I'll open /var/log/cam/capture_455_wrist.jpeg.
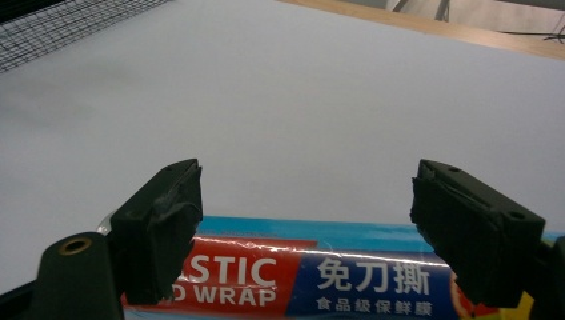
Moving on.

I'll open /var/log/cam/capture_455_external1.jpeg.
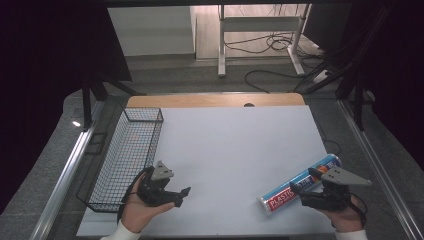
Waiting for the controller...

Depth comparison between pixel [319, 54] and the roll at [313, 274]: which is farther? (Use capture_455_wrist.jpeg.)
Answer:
Pixel [319, 54]
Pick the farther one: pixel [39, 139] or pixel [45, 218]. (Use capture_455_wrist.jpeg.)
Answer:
Pixel [39, 139]
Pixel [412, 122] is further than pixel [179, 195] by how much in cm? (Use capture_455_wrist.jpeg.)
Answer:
21.3cm
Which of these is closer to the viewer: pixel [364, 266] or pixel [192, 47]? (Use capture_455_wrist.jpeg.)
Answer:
Pixel [364, 266]
